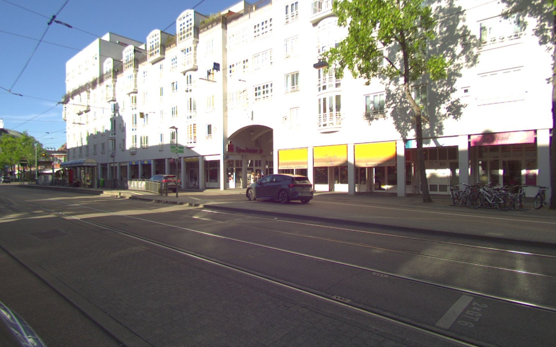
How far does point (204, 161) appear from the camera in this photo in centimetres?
3199

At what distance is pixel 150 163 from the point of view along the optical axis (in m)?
38.8

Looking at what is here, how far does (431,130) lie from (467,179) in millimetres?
3221

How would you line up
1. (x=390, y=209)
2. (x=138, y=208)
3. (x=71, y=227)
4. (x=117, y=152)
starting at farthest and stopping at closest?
(x=117, y=152), (x=138, y=208), (x=390, y=209), (x=71, y=227)

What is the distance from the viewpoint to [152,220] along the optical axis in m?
10.9

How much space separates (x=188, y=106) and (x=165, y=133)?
217 inches

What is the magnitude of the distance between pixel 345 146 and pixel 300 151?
3828mm

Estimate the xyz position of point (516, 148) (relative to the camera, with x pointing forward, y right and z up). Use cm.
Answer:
(1837, 1362, 137)

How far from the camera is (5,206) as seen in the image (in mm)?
15075

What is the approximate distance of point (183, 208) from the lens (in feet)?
50.1

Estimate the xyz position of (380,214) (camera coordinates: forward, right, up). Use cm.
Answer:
(1191, 383, -148)

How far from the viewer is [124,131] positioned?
43.3 metres

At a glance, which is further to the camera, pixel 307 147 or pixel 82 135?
pixel 82 135

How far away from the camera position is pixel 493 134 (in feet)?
54.2

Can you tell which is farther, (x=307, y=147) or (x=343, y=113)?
(x=307, y=147)

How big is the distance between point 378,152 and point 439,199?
14.8 ft

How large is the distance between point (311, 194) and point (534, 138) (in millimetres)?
11115

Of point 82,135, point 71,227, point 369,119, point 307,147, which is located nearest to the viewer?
point 71,227

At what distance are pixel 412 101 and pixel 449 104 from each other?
2.01 meters

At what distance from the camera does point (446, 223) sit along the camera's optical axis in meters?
9.09

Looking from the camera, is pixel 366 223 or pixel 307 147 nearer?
pixel 366 223

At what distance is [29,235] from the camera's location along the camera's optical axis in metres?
7.59

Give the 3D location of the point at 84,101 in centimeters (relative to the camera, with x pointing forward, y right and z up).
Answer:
(5132, -3255, 1181)
